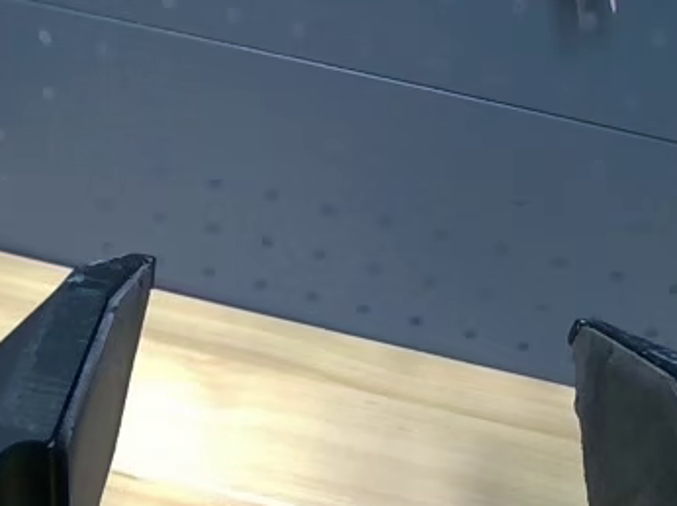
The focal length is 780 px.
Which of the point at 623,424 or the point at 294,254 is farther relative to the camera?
the point at 294,254

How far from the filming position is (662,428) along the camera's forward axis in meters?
0.101

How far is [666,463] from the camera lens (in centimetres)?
9.9

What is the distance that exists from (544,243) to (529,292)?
1.00 inches

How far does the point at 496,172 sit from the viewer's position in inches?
11.55

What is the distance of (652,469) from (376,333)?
0.248m

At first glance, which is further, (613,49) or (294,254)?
(294,254)

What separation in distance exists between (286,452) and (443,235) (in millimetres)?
106

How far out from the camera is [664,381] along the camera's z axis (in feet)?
0.340

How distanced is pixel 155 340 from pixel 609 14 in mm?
220

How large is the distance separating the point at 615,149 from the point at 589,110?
0.019 metres

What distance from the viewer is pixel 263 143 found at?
0.985 ft

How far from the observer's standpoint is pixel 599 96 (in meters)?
0.269

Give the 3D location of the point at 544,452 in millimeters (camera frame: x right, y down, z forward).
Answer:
(79, 77, 299)

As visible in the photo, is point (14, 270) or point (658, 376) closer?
point (658, 376)

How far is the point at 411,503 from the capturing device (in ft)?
0.909

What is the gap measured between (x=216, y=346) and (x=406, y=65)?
0.146m

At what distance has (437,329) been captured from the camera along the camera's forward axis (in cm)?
34.3

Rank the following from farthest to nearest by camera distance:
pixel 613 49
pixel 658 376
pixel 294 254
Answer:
pixel 294 254
pixel 613 49
pixel 658 376

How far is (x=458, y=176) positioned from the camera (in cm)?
29.7

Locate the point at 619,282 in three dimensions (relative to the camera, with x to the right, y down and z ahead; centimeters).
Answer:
(11.3, 1.2, 31.5)

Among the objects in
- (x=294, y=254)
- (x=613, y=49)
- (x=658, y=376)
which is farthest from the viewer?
(x=294, y=254)

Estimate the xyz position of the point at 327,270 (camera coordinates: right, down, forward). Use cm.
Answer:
(-0.5, 0.8, 33.3)
